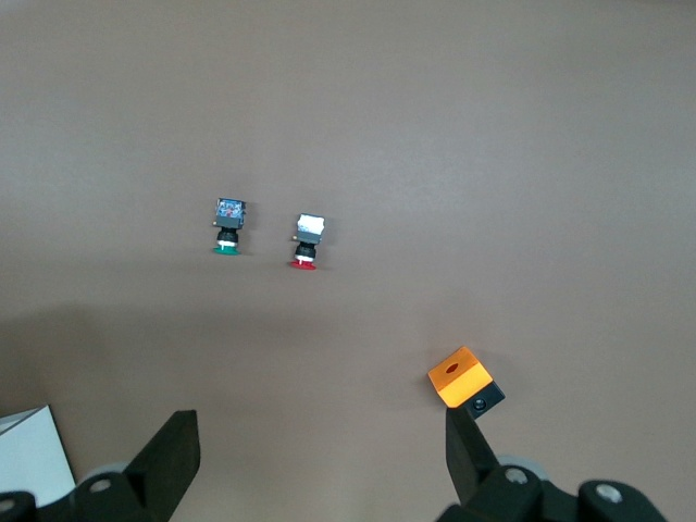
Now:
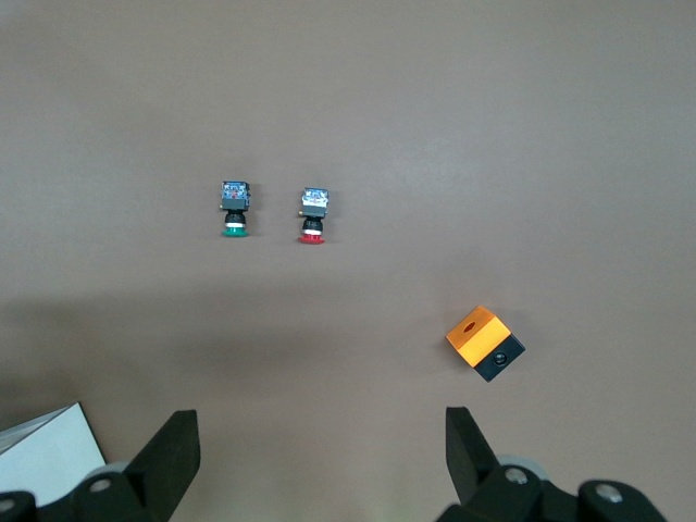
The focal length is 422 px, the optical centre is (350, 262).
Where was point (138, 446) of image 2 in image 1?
[107, 454]
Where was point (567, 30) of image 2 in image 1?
[578, 83]
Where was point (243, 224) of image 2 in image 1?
[235, 243]
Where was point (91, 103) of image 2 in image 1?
[92, 104]
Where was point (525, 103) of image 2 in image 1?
[530, 151]
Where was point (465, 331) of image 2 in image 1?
[448, 372]
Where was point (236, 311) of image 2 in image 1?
[220, 328]
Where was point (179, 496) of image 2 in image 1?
on the gripper
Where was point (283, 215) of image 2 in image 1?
[277, 237]
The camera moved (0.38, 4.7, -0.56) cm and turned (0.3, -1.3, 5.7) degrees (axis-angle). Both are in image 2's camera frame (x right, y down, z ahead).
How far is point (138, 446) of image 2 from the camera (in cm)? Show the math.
Match in image 1: (107, 454)
Lens distortion: small
Without the rotation = (107, 454) rotated by (-0.3, 1.3, -5.7) degrees = (139, 477)
Shift in y = 477 - 446 = 31 px
Pixels from centre = 477 - 262 = 215 px
Depth = (focal length * move down - pixels from centre * move ahead) / shift = (422 * 4.7 - 215 * (-0.56)) / 31 = (1983.4 - (-120.4)) / 31 = 2103.8 / 31 = 67.9 cm
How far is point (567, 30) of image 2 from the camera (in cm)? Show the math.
Match in image 1: (578, 83)
Lens distortion: small
Without the rotation = (578, 83) rotated by (-0.3, 1.3, -5.7) degrees = (571, 61)
Shift in y = 61 - 30 = 31 px
Pixels from centre = 61 - 262 = -201 px
Depth = (focal length * move down - pixels from centre * move ahead) / shift = (422 * 4.7 - (-201) * (-0.56)) / 31 = (1983.4 - 112.56) / 31 = 1870.84 / 31 = 60.3 cm
